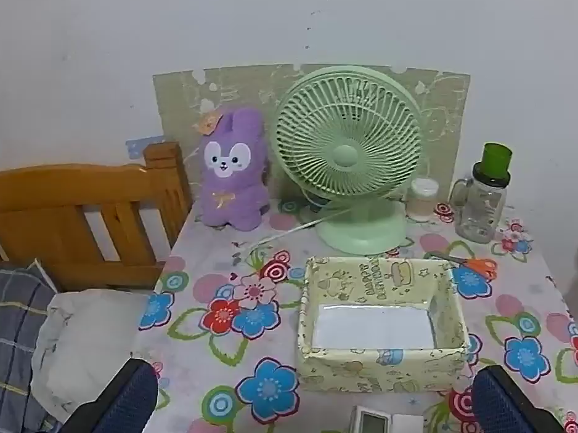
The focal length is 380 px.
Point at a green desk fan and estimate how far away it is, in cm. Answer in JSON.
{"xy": [346, 135], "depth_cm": 47.5}
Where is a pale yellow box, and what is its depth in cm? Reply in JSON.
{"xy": [333, 280], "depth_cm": 53.1}
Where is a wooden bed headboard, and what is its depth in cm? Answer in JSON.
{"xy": [31, 208], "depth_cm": 77.7}
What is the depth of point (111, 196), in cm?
76.1
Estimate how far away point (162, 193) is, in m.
0.748
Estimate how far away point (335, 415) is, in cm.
44.1
